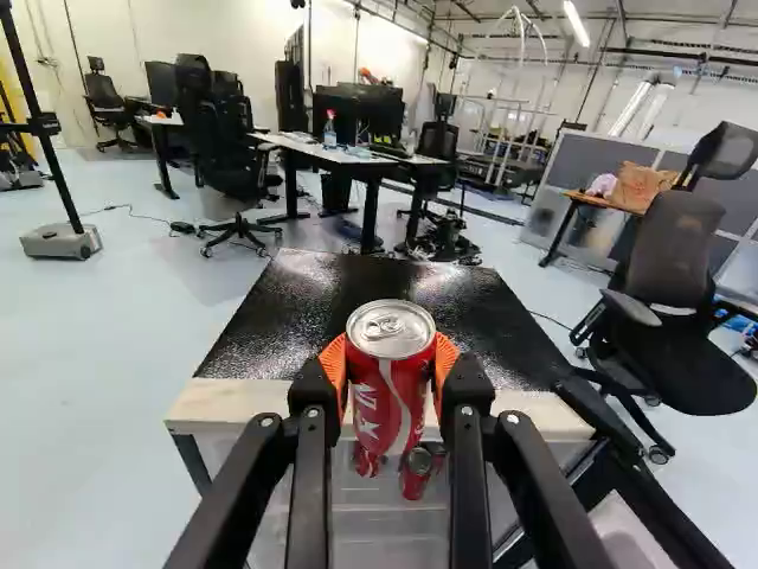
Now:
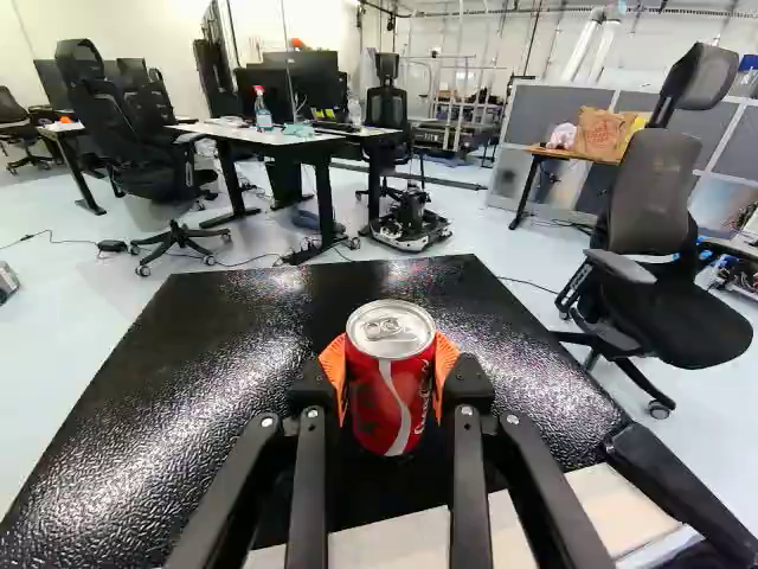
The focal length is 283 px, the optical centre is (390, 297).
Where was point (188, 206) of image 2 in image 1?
[252, 203]
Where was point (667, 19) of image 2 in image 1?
[728, 85]
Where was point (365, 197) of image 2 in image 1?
[405, 216]
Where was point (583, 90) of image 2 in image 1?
[627, 146]
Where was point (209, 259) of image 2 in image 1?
[262, 251]
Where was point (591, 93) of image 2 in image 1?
[635, 149]
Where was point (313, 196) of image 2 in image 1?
[358, 209]
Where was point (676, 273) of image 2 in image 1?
[690, 326]
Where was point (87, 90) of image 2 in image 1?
[195, 97]
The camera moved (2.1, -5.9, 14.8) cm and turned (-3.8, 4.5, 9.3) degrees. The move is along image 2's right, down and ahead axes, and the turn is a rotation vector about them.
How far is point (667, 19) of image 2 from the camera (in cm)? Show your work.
Same point in image 1: (728, 85)
Lens distortion: too large to triangulate
Depth by eye ≈ 495.9 cm
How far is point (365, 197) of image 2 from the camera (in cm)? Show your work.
Same point in image 1: (405, 216)
Lens distortion: small
Without the rotation = (405, 216) rotated by (3.8, -4.5, -9.3) degrees = (368, 196)
Parallax in x = 368 - 365 = 3 px, too small to triangulate
Depth by eye ≈ 331.0 cm
